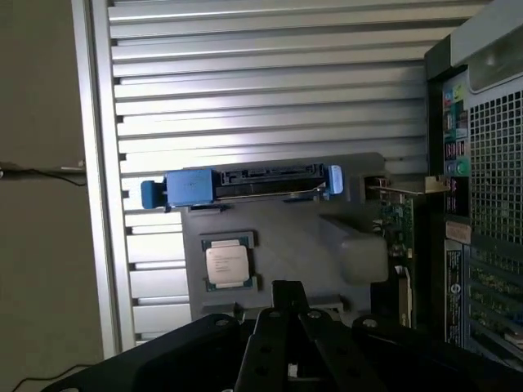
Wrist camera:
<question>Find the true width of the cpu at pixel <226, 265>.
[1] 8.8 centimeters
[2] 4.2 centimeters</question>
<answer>[2]</answer>
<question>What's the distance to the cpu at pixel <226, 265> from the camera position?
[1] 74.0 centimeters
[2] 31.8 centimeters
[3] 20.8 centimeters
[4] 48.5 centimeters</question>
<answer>[2]</answer>
